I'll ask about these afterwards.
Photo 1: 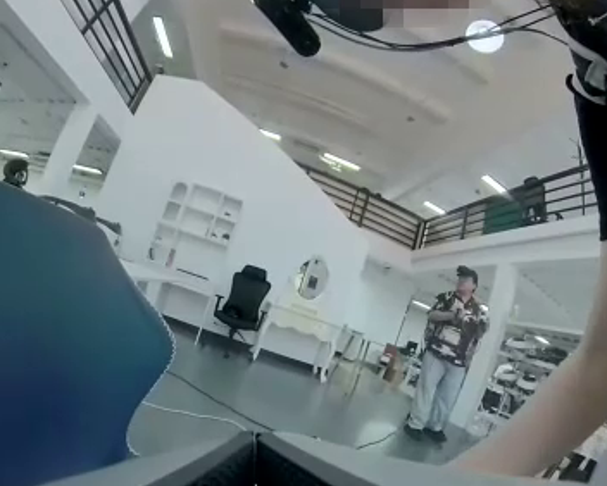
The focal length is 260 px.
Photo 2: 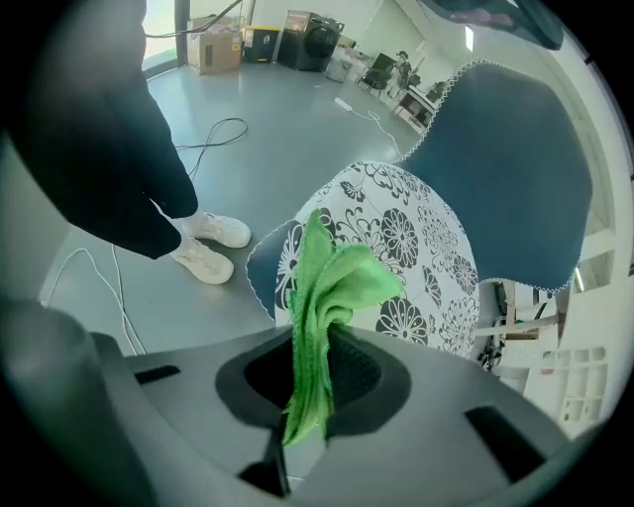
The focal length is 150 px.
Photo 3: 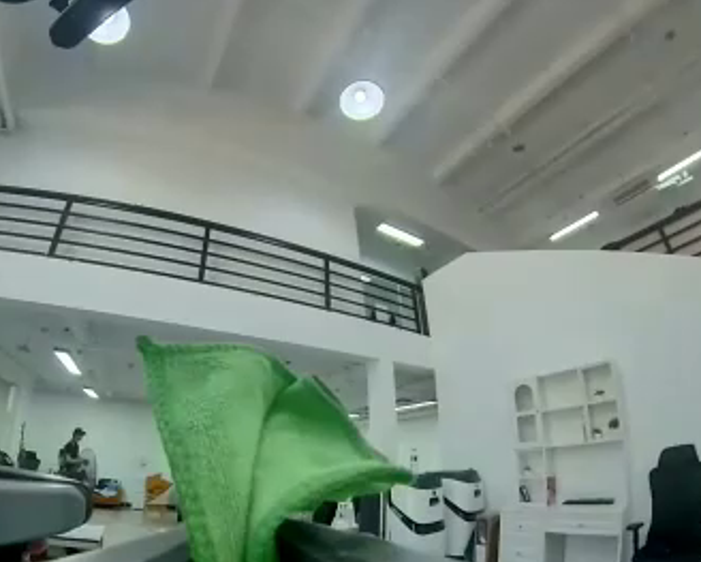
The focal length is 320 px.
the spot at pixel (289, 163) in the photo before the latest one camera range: 0.71 m
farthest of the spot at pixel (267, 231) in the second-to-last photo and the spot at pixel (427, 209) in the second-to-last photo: The spot at pixel (267, 231) in the second-to-last photo
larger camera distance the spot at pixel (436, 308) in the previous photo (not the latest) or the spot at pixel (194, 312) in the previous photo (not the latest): The spot at pixel (194, 312) in the previous photo (not the latest)
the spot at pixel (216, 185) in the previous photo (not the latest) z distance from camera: 0.56 m
